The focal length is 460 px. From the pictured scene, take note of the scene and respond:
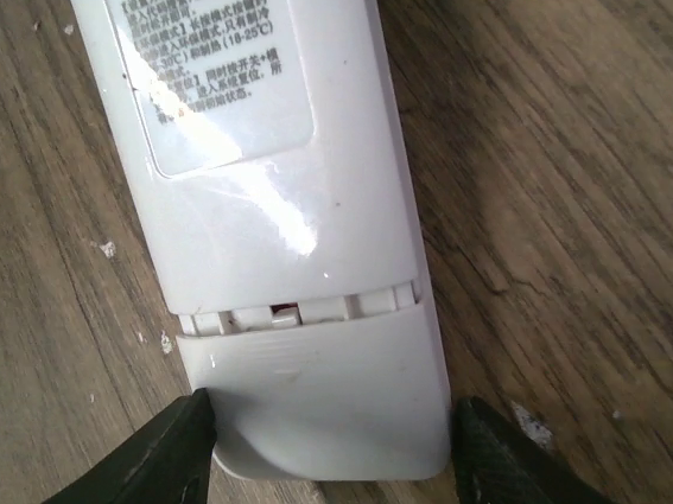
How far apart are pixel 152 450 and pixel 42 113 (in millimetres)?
119

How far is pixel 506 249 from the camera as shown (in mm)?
96

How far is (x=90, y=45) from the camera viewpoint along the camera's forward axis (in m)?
0.083

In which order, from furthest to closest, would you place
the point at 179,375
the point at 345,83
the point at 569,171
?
the point at 179,375, the point at 569,171, the point at 345,83

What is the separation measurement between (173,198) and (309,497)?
7.5 cm

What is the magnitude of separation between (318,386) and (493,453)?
0.031 meters

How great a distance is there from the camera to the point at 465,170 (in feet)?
0.326

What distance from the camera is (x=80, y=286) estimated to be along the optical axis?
13.3 cm

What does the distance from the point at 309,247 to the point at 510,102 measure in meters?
0.055

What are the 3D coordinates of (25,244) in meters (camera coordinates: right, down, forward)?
(-0.096, -0.002, 0.141)

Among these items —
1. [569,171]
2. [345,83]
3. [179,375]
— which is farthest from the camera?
[179,375]

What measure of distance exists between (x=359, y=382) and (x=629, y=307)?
5.4cm

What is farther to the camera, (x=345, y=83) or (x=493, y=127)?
(x=493, y=127)

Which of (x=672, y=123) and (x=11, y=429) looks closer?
(x=672, y=123)

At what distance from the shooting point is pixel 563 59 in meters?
0.094

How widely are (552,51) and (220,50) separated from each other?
67 millimetres

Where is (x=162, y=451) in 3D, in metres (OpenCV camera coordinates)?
(-0.027, 0.031, 0.071)

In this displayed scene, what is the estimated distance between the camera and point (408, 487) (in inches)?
3.95

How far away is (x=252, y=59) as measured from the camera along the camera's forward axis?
7.3cm

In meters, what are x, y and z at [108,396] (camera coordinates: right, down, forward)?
(-0.064, 0.041, 0.128)

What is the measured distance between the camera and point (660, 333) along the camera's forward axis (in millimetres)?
87

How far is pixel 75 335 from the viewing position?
13.3 centimetres

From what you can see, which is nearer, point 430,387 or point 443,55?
point 430,387
